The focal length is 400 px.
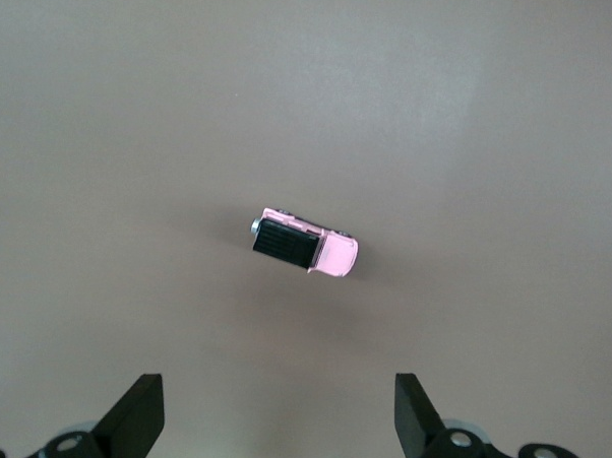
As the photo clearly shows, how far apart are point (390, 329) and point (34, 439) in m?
0.58

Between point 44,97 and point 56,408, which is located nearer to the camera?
point 44,97

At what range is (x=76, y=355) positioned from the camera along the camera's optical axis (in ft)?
1.88

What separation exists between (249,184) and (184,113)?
118 millimetres

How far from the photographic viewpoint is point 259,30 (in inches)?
18.07

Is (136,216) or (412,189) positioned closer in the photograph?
(412,189)

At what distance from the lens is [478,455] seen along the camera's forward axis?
0.319 feet

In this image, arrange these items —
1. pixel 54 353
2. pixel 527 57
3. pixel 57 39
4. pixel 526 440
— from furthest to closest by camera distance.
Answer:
1. pixel 54 353
2. pixel 526 440
3. pixel 57 39
4. pixel 527 57

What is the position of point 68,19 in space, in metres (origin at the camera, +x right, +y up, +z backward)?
(-0.289, 0.255, -0.478)

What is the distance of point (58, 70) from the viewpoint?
0.49 metres

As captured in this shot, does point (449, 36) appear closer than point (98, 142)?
Yes

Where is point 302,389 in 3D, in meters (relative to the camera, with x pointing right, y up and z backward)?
(-0.005, -0.225, -0.548)

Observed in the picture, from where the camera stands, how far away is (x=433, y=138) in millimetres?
464

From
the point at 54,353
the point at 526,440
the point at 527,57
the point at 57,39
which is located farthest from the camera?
the point at 54,353

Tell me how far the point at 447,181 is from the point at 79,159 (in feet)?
1.54

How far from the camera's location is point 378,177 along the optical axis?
0.48 metres

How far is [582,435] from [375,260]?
0.37 meters

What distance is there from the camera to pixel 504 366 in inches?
20.15

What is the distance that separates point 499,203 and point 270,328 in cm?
33.1

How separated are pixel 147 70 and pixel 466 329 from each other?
51.7 cm

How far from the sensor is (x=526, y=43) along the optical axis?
0.43 metres

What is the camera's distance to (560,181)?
46.0 centimetres

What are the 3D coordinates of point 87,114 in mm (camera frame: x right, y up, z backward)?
(-278, 146, -499)
